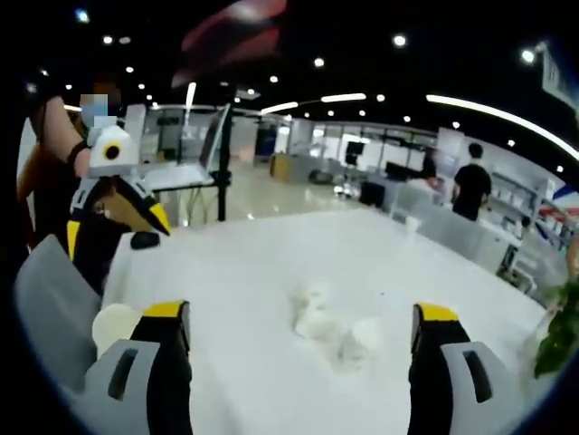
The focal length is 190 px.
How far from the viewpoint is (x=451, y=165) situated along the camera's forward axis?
2.117 metres

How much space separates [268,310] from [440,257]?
69.8 centimetres

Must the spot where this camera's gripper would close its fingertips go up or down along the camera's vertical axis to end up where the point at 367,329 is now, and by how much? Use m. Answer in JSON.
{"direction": "down", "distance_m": 0.088}

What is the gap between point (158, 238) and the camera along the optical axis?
0.439 meters

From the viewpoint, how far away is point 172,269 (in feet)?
1.176

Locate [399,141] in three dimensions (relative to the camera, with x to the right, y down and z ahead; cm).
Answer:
(290.8, -228.5, 469.2)

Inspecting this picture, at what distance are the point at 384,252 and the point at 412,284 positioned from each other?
0.572 feet

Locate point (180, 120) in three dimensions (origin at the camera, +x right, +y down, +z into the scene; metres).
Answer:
(-3.334, -2.823, 4.085)

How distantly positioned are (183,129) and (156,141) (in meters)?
0.956

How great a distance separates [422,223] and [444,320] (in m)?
0.985

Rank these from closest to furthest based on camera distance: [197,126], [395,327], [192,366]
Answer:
[192,366] → [395,327] → [197,126]

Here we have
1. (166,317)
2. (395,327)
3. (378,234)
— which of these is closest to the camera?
(166,317)

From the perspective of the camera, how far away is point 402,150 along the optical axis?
4.686 meters

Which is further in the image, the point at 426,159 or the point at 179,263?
the point at 426,159

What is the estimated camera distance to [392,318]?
327 mm

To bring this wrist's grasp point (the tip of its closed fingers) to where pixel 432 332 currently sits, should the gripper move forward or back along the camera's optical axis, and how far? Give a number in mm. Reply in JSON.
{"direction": "back", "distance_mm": 61}

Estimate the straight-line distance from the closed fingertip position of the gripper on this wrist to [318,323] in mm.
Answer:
164

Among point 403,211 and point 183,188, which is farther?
point 403,211

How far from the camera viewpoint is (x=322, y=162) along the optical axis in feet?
16.868

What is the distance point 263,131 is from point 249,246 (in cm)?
546.6

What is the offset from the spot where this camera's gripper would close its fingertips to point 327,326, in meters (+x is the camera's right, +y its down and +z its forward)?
(0.032, 0.111, 0.139)

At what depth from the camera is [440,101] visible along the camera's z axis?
2.224 m

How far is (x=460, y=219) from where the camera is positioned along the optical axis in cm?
71.2

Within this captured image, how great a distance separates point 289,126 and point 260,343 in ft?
18.425

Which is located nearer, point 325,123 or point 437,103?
point 437,103

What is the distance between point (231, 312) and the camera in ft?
0.977

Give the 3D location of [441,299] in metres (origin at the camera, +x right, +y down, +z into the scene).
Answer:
(0.387, 0.214, 0.381)
